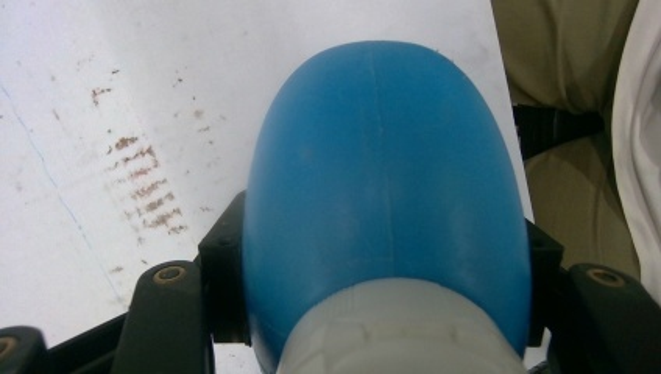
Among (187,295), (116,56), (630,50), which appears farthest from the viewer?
(630,50)

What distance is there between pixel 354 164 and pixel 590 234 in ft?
1.24

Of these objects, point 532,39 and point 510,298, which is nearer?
point 510,298

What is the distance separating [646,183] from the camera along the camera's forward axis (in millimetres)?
300

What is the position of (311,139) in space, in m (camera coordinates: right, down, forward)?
(-0.004, -0.011, 0.076)

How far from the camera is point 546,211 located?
36.7 centimetres

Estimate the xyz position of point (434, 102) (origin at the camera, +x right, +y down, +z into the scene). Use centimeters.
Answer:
(2.5, -2.0, 7.9)

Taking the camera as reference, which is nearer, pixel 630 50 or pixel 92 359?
pixel 92 359

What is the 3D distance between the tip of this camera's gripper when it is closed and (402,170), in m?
0.04

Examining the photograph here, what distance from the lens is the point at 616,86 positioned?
0.972 feet

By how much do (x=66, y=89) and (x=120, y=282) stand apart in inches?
5.56

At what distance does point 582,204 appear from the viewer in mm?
347

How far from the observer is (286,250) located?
70 millimetres

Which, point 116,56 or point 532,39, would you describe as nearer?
point 116,56

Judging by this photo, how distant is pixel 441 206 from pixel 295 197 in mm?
31

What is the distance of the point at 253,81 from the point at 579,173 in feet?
1.15

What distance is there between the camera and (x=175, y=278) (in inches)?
2.80

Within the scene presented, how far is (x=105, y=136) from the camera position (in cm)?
22.7

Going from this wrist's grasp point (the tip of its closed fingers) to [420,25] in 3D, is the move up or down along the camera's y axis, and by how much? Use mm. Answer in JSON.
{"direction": "up", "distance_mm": 105}

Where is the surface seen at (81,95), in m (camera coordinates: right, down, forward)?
(-0.164, -0.061, 0.222)

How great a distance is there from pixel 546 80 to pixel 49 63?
423mm

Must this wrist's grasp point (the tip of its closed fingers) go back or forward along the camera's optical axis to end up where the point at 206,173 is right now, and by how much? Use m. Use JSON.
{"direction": "forward", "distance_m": 0.117}

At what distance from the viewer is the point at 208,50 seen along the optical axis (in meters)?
0.21

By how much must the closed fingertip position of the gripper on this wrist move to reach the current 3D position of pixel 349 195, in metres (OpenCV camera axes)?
(-0.006, -0.005, -0.042)

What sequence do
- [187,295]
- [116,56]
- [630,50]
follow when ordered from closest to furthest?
[187,295] → [116,56] → [630,50]

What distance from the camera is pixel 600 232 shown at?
33.5cm
